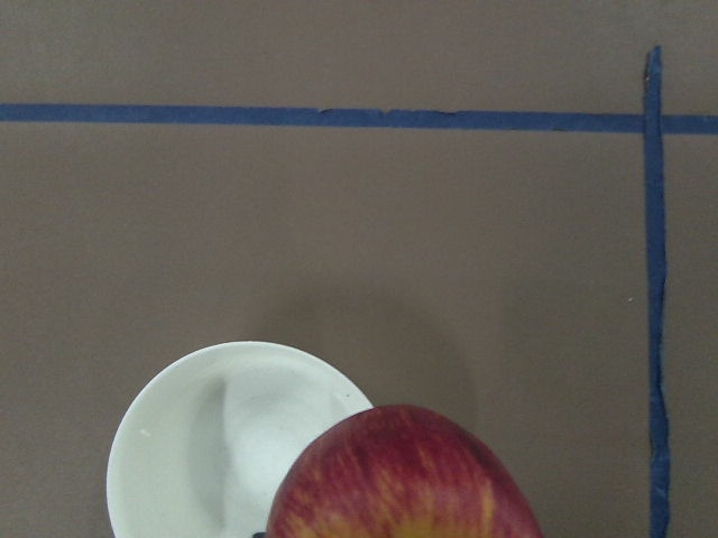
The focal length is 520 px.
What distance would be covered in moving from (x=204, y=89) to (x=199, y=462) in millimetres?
187

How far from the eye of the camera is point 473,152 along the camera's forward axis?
0.263 metres

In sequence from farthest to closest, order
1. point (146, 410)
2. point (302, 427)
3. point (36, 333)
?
point (36, 333) → point (302, 427) → point (146, 410)

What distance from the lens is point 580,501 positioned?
0.248 meters

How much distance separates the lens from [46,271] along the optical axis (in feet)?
0.888

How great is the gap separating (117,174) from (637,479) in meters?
0.300

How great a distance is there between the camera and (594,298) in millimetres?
255

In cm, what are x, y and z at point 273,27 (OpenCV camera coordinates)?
(-4.5, -12.8, 27.3)

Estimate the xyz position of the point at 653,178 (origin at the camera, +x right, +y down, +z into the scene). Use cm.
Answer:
(14.5, -4.6, 25.7)

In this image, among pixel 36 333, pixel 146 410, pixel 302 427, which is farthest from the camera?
pixel 36 333

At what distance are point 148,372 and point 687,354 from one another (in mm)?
265

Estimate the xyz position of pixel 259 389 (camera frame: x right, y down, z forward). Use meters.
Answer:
(-0.047, 0.055, 0.244)

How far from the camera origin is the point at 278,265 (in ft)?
0.868

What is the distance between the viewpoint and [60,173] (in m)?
0.274

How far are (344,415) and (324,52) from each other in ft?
0.603

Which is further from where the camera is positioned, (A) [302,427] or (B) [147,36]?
(B) [147,36]

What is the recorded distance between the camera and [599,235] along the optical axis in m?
0.257

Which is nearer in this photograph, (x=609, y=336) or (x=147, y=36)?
(x=609, y=336)

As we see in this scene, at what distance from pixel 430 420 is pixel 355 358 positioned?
7.4 cm

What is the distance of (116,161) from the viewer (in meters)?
0.273

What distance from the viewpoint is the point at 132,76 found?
27.5 centimetres

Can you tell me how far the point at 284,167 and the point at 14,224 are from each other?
146 millimetres
